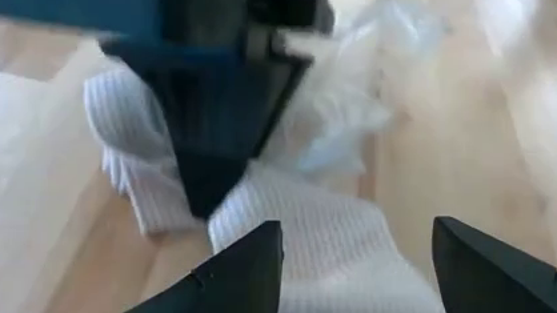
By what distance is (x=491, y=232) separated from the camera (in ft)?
0.65

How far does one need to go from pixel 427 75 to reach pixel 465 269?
221 millimetres

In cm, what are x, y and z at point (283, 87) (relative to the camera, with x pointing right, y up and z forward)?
(0.2, 2.8, 17.6)

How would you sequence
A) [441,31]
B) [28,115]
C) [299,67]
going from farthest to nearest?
1. [441,31]
2. [28,115]
3. [299,67]

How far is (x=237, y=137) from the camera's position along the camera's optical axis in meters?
0.17

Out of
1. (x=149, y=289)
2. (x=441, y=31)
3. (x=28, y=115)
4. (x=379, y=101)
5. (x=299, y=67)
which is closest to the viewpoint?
(x=149, y=289)

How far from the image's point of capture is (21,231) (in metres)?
0.17

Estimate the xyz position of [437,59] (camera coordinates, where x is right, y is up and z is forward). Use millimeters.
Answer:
(112, 69, 296)

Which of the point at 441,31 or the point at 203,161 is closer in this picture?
the point at 203,161

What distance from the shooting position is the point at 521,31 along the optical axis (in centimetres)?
34.2

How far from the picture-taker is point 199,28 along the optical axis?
0.300 ft

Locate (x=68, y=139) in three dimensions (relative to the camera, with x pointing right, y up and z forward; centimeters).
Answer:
(-9.6, 0.8, 20.6)

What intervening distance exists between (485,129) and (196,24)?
0.21 m

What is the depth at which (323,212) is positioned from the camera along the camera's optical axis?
0.582 feet

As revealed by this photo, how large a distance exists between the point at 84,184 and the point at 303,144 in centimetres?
10.2

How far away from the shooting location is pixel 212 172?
174 mm

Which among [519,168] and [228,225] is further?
[519,168]

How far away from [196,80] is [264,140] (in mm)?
36

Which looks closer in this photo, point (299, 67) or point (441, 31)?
point (299, 67)

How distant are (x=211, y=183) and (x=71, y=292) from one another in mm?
63

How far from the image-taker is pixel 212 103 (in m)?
0.16

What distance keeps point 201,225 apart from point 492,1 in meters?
0.34

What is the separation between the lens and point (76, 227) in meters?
0.18
